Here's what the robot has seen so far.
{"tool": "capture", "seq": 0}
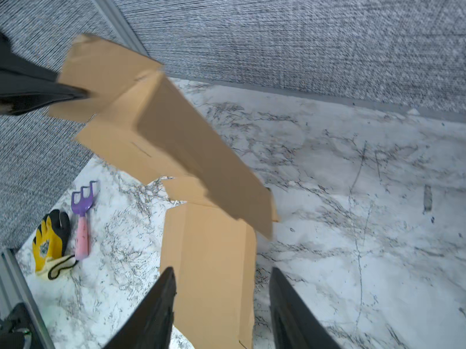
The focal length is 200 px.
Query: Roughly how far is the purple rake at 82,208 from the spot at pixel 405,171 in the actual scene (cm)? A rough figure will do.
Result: distance from the purple rake at 82,208 to the spot at pixel 405,171 is roughly 73 cm
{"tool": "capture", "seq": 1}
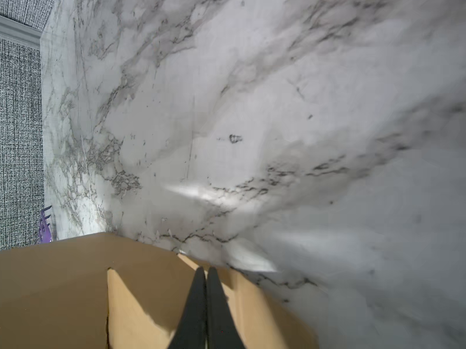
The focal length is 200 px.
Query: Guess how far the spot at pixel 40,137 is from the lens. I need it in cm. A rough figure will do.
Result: Along the camera's viewing axis, the spot at pixel 40,137 is 53 cm out.
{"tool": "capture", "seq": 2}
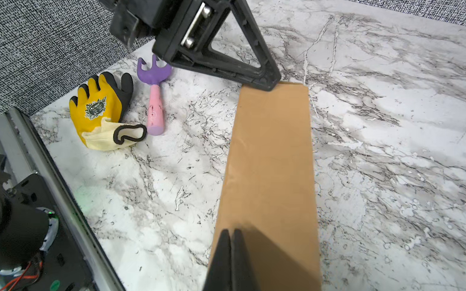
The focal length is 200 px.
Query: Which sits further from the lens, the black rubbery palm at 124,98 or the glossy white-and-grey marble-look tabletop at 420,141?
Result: Out of the glossy white-and-grey marble-look tabletop at 420,141 and the black rubbery palm at 124,98, the one further from the camera is the black rubbery palm.
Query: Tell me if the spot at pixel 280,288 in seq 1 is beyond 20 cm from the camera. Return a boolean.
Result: False
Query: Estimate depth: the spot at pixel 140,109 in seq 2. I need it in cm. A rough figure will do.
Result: In camera coordinates, the spot at pixel 140,109 in seq 2 has a depth of 38 cm.
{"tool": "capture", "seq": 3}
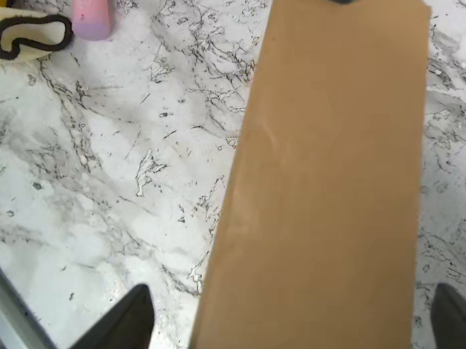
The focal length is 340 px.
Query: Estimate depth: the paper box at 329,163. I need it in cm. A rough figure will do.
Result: From the viewpoint of this photo, the paper box at 329,163 is 9 cm away.
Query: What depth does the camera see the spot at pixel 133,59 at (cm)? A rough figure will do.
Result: Measured from the camera, the spot at pixel 133,59 is 28 cm away.
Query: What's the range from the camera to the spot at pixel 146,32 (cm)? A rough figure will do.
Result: The range from the camera to the spot at pixel 146,32 is 28 cm.
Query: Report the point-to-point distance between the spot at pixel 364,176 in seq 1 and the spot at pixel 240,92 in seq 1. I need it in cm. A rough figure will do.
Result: The real-world distance between the spot at pixel 364,176 in seq 1 and the spot at pixel 240,92 in seq 1 is approximately 7 cm.
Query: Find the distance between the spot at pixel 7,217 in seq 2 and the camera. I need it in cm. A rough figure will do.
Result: Measured from the camera, the spot at pixel 7,217 in seq 2 is 21 cm away.
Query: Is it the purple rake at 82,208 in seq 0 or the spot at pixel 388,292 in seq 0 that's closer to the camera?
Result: The nearer to the camera, of the purple rake at 82,208 in seq 0 and the spot at pixel 388,292 in seq 0, is the spot at pixel 388,292 in seq 0.
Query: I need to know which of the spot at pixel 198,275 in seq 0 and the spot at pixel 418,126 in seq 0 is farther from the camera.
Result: Given the spot at pixel 198,275 in seq 0 and the spot at pixel 418,126 in seq 0, the farther one from the lens is the spot at pixel 418,126 in seq 0.
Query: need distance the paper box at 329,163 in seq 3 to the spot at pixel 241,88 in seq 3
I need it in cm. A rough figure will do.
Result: The vector from the paper box at 329,163 in seq 3 to the spot at pixel 241,88 in seq 3 has a length of 18 cm.
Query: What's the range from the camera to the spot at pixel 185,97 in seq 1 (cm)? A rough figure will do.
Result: The spot at pixel 185,97 in seq 1 sits 13 cm from the camera.
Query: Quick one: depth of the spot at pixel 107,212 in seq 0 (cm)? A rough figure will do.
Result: The camera is separated from the spot at pixel 107,212 in seq 0 by 51 cm.
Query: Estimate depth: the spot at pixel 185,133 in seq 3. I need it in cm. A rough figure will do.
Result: Measured from the camera, the spot at pixel 185,133 in seq 3 is 26 cm away.
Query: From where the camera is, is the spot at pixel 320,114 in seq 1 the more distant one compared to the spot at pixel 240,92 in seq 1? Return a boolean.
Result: False
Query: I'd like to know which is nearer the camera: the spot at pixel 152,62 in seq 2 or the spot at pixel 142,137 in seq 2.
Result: In the depth comparison of the spot at pixel 152,62 in seq 2 and the spot at pixel 142,137 in seq 2, the closer one is the spot at pixel 142,137 in seq 2.
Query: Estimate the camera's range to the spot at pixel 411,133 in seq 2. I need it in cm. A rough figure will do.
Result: The camera's distance to the spot at pixel 411,133 in seq 2 comes out to 29 cm.
